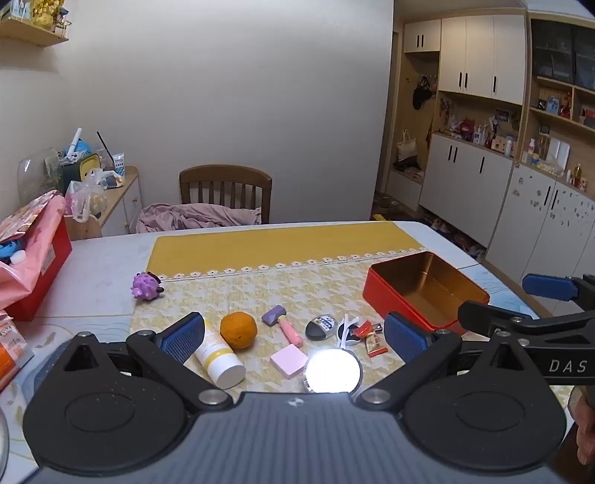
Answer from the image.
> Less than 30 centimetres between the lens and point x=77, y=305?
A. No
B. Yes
A
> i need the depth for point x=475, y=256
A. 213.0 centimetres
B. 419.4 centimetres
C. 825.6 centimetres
A
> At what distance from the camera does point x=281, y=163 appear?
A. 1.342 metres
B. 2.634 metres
A
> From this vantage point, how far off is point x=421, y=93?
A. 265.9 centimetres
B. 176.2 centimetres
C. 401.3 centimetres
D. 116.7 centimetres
A
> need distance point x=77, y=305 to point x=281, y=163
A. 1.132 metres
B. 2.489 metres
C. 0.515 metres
A
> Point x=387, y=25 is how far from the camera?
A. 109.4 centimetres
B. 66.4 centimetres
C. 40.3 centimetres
A
